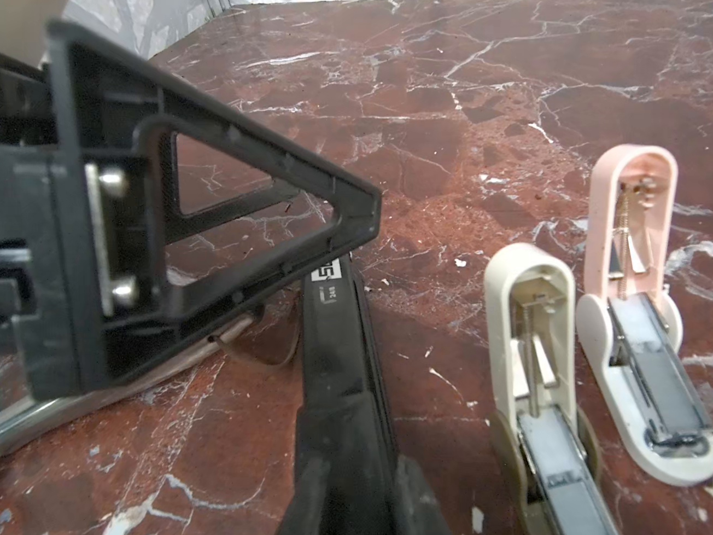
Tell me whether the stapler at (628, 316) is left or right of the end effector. right
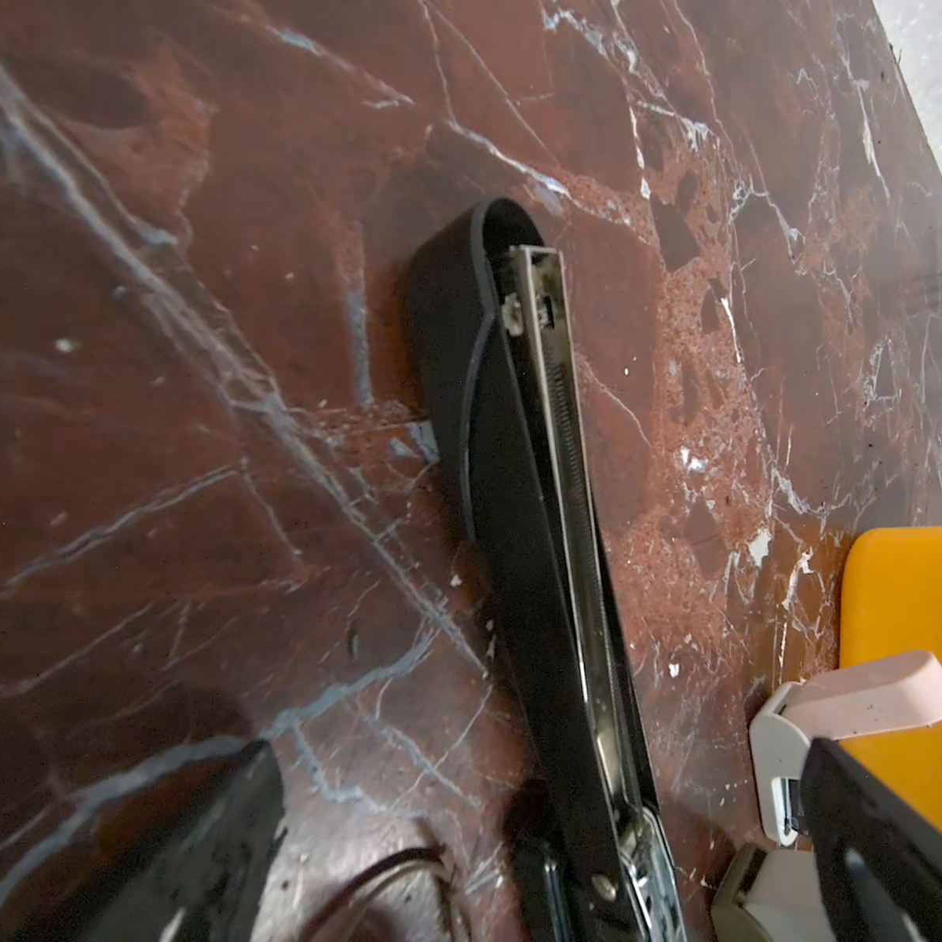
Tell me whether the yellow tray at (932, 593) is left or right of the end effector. right
